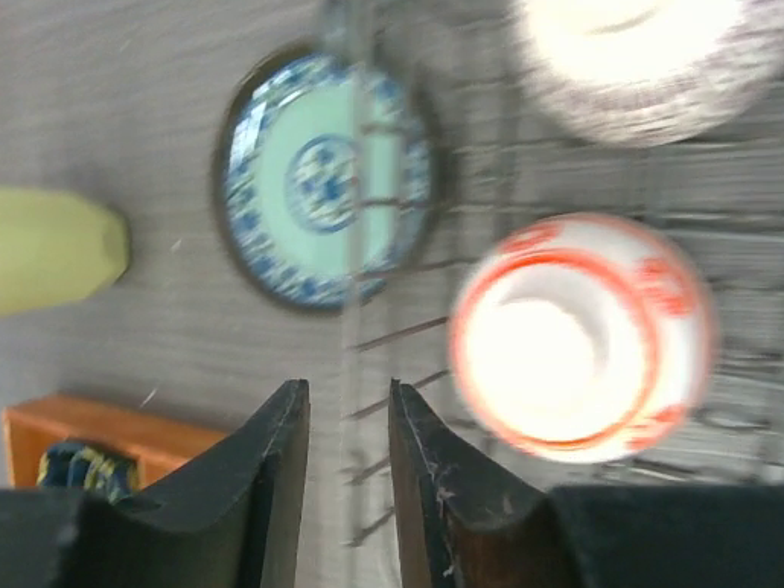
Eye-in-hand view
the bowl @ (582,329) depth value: 21.6cm
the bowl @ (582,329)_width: 10.7cm
